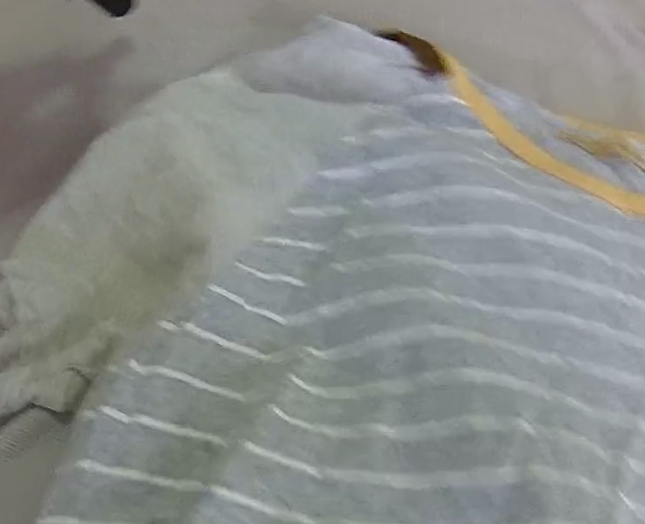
Does the surface at (563, 145) or the surface at (586, 53) sit farther from the camera?
the surface at (586, 53)

camera to the surface at (162, 6) distance pls
I need it in centimetres.
47 cm

Please report the distance between the lens and the surface at (609, 406). I need it in centimetres.
25 cm

What's the distance from my viewpoint to the surface at (548, 326)? I need it in centimetres.
27 cm

From where this photo was taken, how far away is the surface at (187, 364)? I need it in centimetres.
26 cm

Give the depth of the surface at (530, 293) relative to the camera. I need it in centimetres.
28 cm

Give me the direct distance from the surface at (162, 6) to the surface at (187, 364). I need it in centimetres.
32 cm

